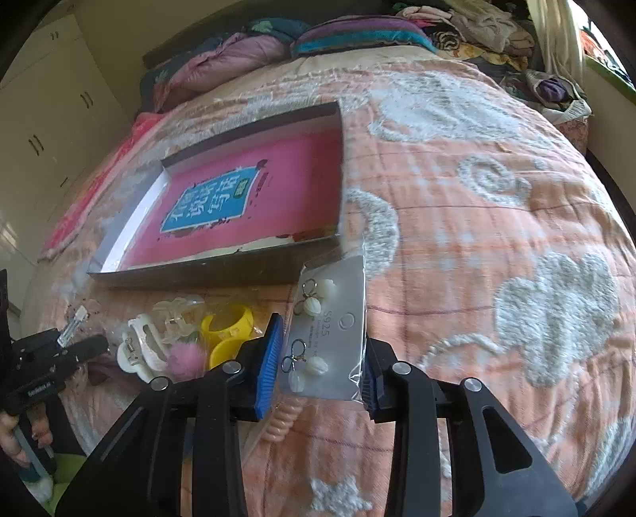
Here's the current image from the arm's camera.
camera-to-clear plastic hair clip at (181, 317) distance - 0.154 m
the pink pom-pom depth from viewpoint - 0.124 m
